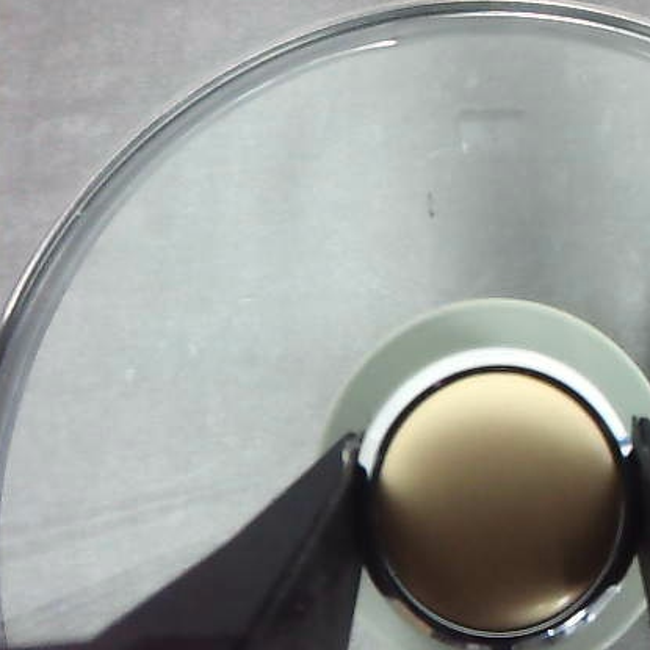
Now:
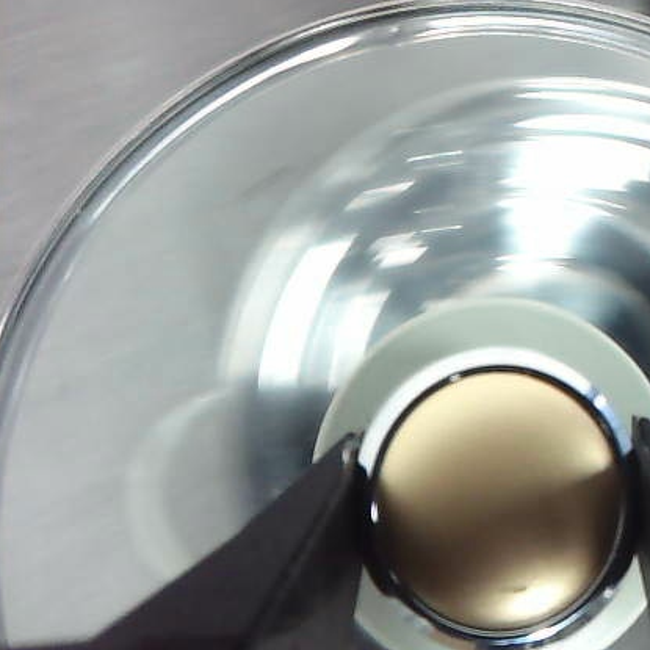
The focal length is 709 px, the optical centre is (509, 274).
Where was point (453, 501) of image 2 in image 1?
moved
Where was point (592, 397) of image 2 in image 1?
moved
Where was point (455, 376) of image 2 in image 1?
moved
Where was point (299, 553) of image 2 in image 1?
on the gripper
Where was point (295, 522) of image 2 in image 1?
on the gripper
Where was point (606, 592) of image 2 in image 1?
moved
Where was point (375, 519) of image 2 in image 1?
moved
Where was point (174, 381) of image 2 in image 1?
hidden
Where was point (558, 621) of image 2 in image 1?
moved
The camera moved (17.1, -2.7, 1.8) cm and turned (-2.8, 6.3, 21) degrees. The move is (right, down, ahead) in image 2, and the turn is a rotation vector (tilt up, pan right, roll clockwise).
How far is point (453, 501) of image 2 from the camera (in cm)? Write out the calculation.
In image 1: it moved, so can't triangulate
Estimated depth ≈ 10.2 cm
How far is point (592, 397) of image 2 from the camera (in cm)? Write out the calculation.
In image 1: it moved, so can't triangulate
Estimated depth ≈ 10.5 cm
